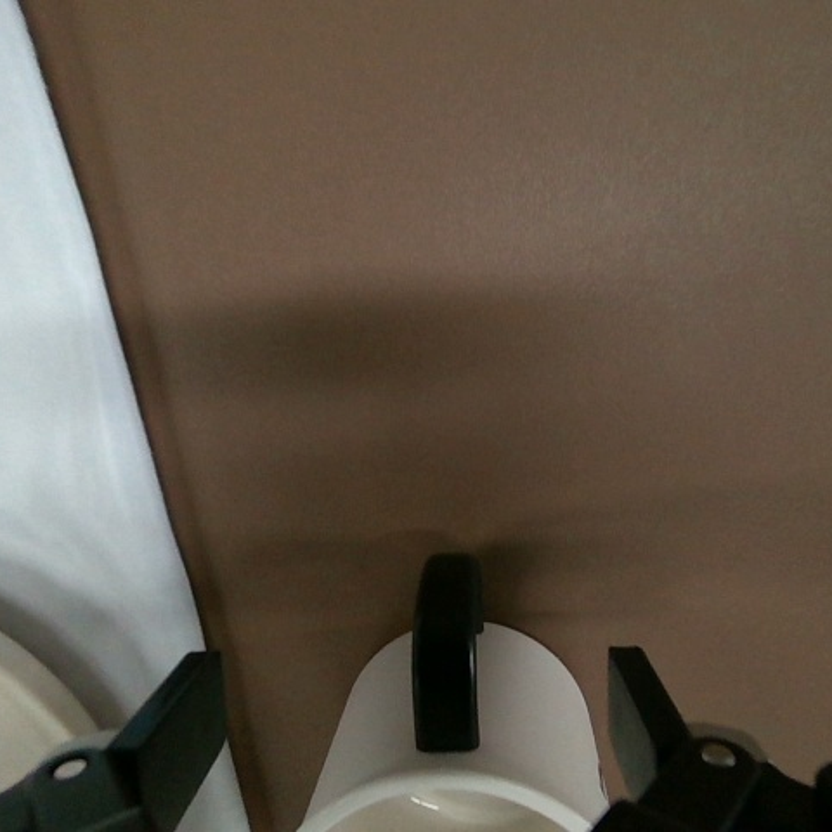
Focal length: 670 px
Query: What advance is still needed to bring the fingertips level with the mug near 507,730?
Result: 0.017 metres
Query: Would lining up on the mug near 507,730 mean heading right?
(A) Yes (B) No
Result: A
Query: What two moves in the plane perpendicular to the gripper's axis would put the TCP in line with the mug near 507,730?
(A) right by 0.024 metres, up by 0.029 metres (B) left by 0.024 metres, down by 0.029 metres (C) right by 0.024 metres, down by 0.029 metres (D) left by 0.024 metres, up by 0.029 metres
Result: C
